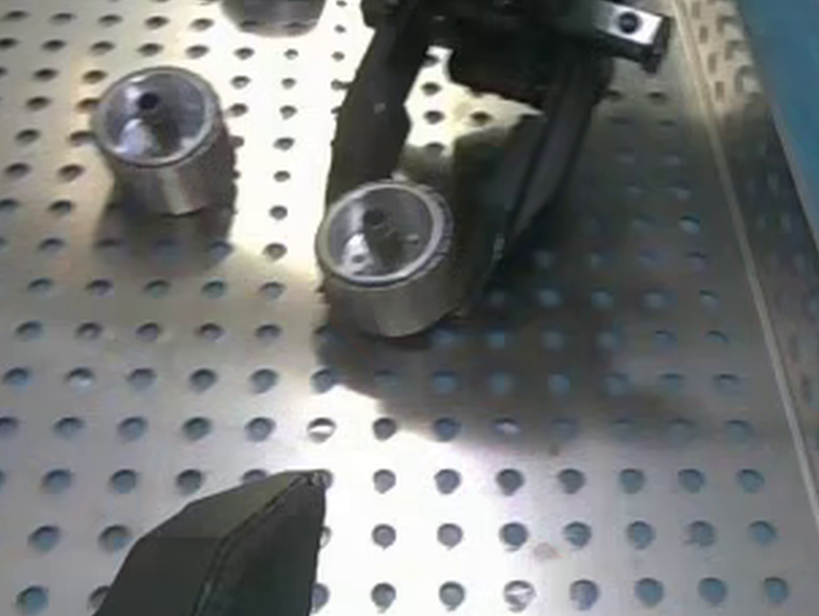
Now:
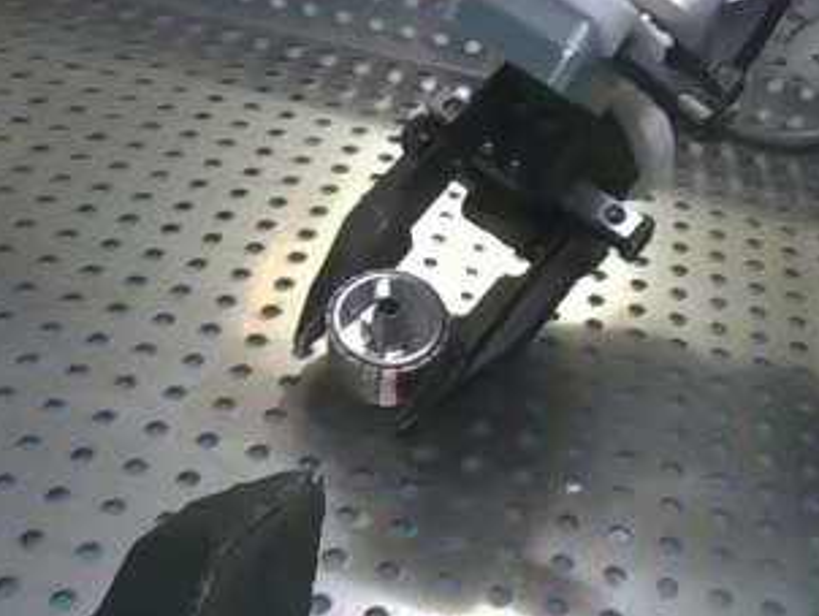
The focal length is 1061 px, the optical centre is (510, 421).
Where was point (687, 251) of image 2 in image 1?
hidden
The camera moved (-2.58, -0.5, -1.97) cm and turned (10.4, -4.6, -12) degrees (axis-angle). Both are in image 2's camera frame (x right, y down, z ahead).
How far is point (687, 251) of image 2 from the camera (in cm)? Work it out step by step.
In image 1: hidden, so can't triangulate
Estimated depth ≈ 39.5 cm
